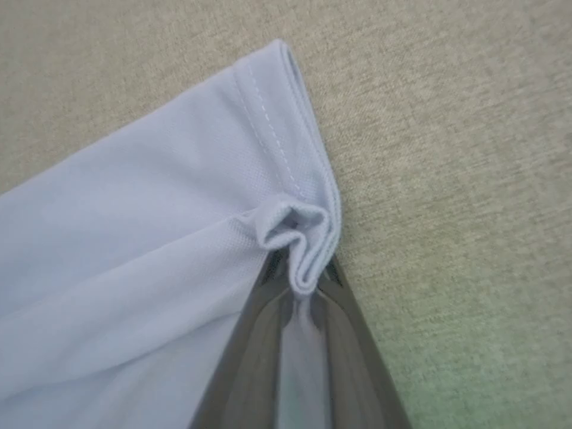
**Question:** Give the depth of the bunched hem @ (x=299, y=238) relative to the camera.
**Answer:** 8.9cm

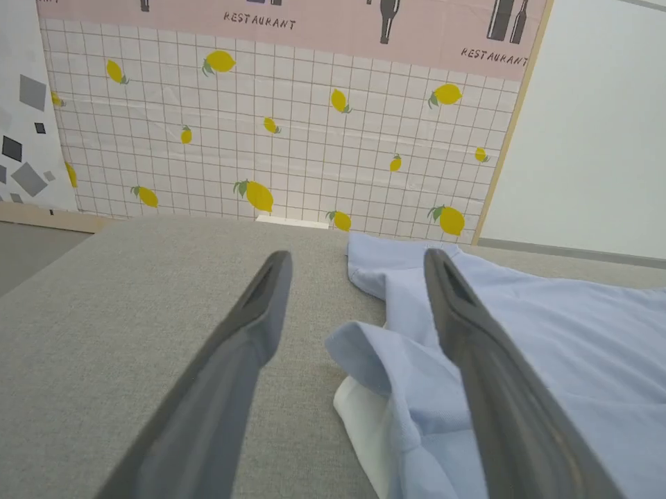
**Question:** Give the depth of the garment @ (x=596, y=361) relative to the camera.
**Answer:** 30.9cm

